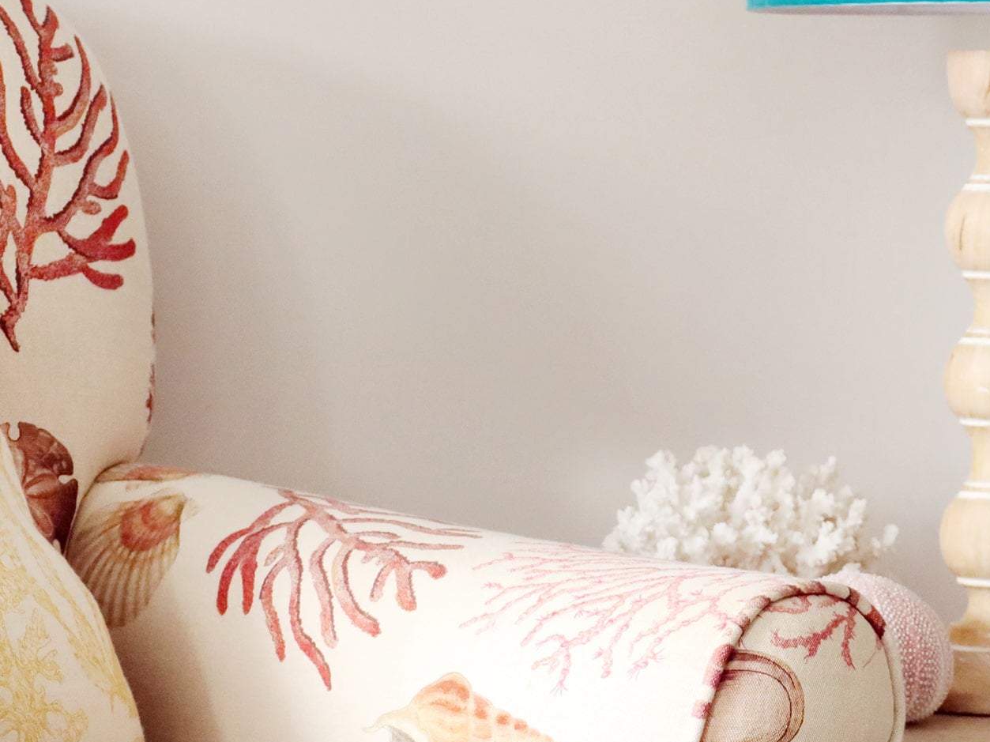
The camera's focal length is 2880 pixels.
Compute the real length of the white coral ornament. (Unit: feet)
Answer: 0.5 feet
